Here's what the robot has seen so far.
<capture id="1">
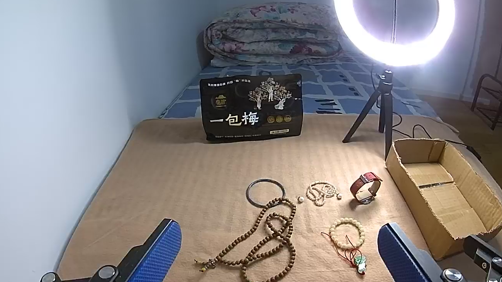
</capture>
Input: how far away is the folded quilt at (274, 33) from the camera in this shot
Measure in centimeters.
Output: 107.4
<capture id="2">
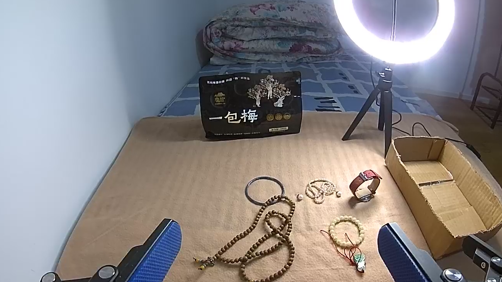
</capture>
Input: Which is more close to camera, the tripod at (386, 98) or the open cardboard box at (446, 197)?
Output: open cardboard box
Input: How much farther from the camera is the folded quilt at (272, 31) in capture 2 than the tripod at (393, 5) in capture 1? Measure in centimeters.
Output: 71.1
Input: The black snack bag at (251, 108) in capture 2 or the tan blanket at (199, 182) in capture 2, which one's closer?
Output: tan blanket
